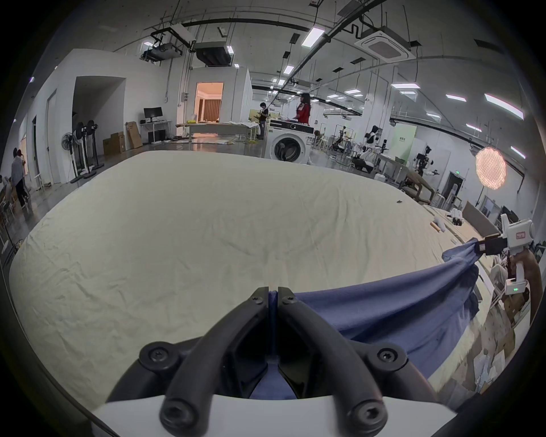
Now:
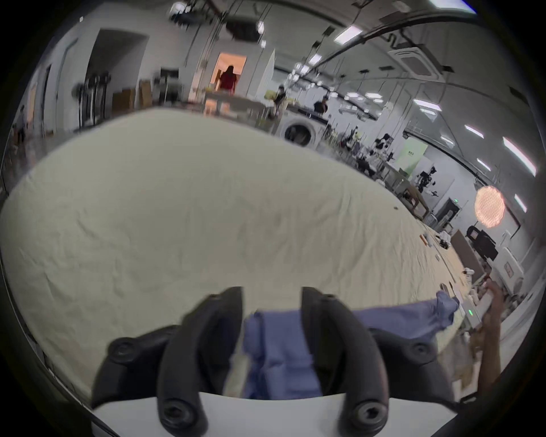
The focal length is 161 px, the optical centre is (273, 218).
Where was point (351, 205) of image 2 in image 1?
[349, 214]
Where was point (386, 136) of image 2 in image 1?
[375, 128]
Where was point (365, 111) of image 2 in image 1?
[348, 109]
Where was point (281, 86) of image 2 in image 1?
[262, 104]
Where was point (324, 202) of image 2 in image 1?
[318, 219]
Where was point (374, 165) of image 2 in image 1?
[370, 160]
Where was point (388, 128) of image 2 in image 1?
[374, 120]
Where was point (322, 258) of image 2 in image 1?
[320, 286]
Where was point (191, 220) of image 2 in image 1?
[177, 271]
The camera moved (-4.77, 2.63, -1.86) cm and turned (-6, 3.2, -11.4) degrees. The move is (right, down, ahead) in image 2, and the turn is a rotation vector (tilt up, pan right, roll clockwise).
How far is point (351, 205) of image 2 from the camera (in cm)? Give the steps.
In image 1: (349, 214)
Lens distortion: too large to triangulate
Depth ≈ 51.8 cm
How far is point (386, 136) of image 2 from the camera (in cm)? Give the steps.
In image 1: (375, 128)
Lens distortion: too large to triangulate
Depth ≈ 380.9 cm
